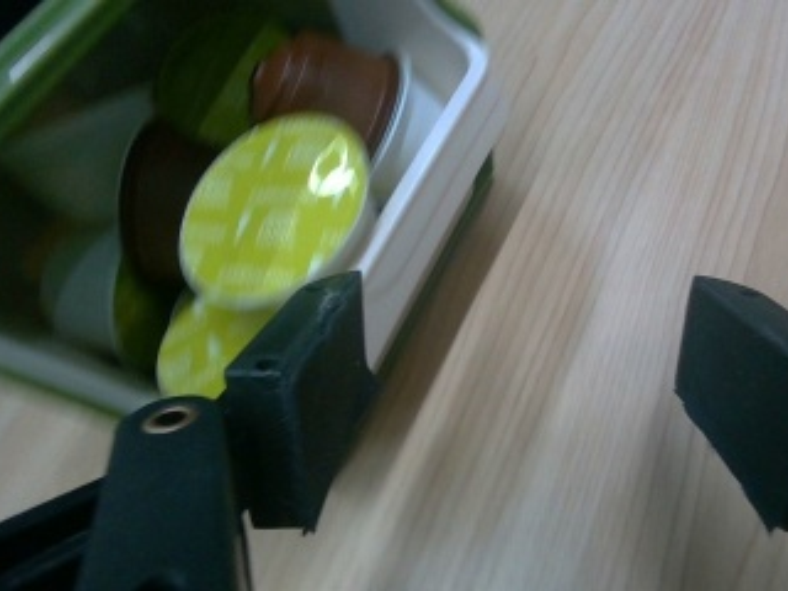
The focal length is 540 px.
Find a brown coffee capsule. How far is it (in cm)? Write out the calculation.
Location: (316, 75)
Endpoints: (258, 69), (392, 108)
Apparent size = √((392 - 258)² + (108 - 69)²) = 140 px
Real size ≈ 4.1 cm
Depth = focal length · real size / apparent size = 540 · 4.1 / 140 = 15.8 cm
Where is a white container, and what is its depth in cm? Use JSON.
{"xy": [407, 30], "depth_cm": 16.8}
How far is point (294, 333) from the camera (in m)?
0.079
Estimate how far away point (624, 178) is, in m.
0.191
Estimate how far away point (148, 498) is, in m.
0.054
